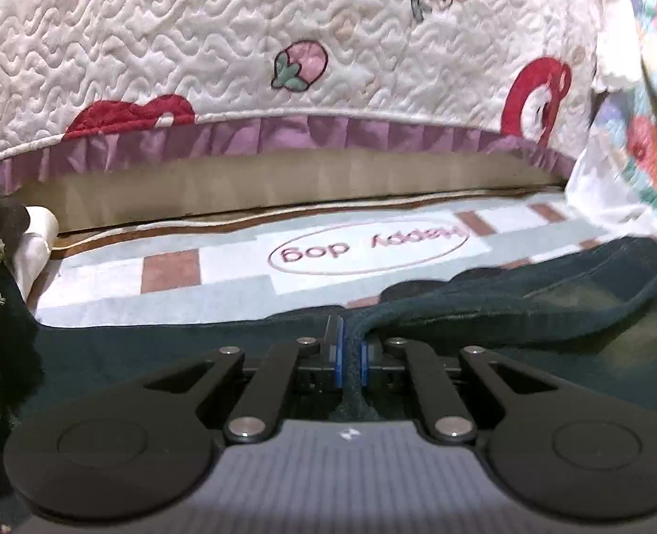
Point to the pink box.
This photo doesn't show any pink box.

Based on this photo, what's the distance between point (144, 440) and the checked mat at (230, 275)? No need to be exact.
That's roughly 33cm.

